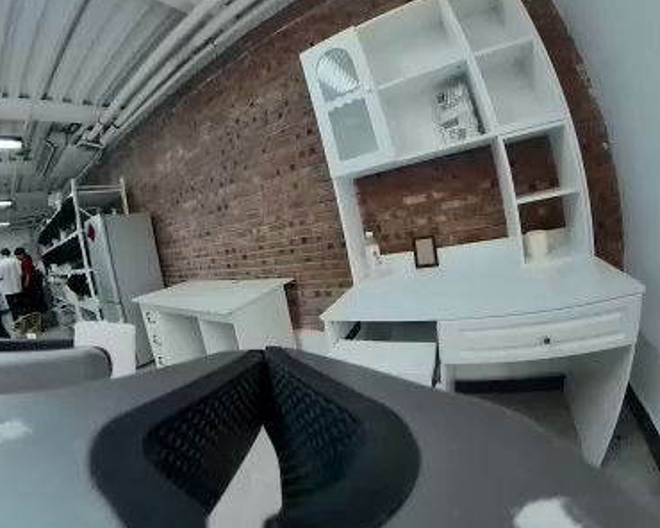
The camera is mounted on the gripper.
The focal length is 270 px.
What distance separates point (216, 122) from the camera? About 172.6 centimetres.
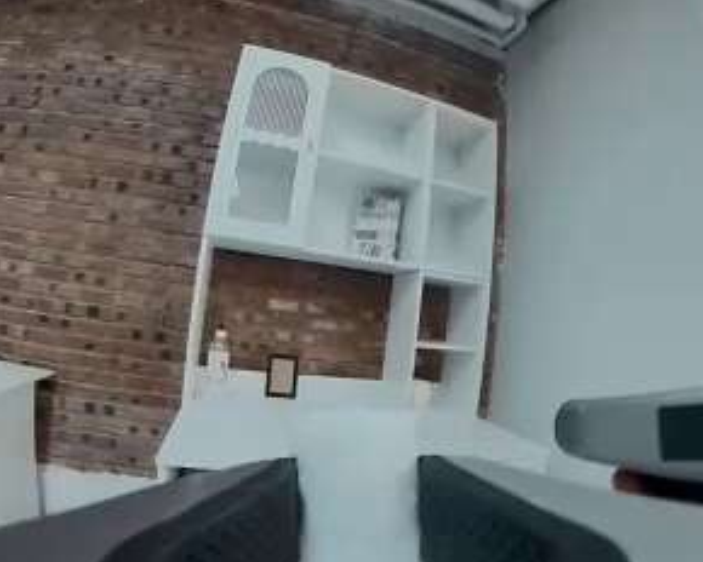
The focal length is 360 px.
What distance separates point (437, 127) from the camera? About 137.4 centimetres.
